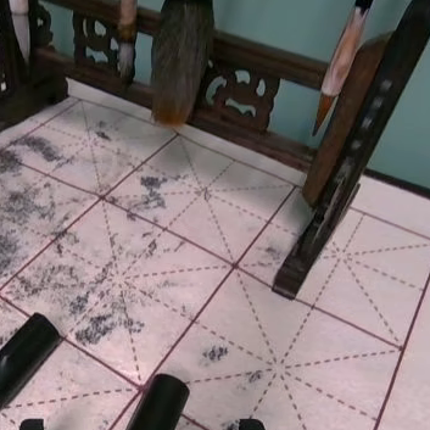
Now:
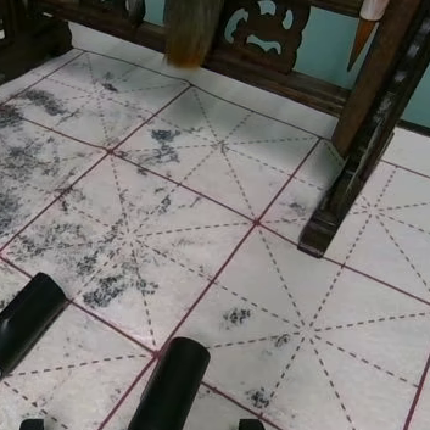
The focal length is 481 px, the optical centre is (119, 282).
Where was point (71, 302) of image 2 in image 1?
[64, 339]
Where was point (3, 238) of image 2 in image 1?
[2, 278]
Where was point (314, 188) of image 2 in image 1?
[289, 233]
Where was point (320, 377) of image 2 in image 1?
[290, 410]
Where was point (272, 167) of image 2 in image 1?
[250, 213]
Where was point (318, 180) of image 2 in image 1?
[292, 226]
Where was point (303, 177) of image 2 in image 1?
[279, 222]
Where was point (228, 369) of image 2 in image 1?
[206, 403]
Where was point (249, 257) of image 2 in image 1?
[227, 298]
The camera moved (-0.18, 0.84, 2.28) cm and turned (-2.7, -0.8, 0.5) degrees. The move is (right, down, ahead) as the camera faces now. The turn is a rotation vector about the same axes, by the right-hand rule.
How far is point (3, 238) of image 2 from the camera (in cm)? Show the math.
Match in image 1: (2, 278)
Lens distortion: small
Corrected for the turn = (2, 278) rotated by (2.7, 0.8, -0.5) degrees = (9, 256)
Disparity in y = 256 - 238 = 18 px
Pixels from centre = 256 - 282 = -26 px
Depth = (focal length * move down - pixels from centre * move ahead) / disparity = (481 * 0.84 - (-26) * 2.28) / 18 = (404.04 - (-59.28)) / 18 = 463.32 / 18 = 25.7 cm
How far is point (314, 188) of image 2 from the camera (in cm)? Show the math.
Match in image 1: (289, 233)
Lens distortion: small
Corrected for the turn = (289, 233) rotated by (2.7, 0.8, -0.5) degrees = (297, 208)
Disparity in y = 208 - 188 = 20 px
Pixels from centre = 208 - 282 = -74 px
Depth = (focal length * move down - pixels from centre * move ahead) / disparity = (481 * 0.84 - (-74) * 2.28) / 20 = (404.04 - (-168.72)) / 20 = 572.76 / 20 = 28.6 cm
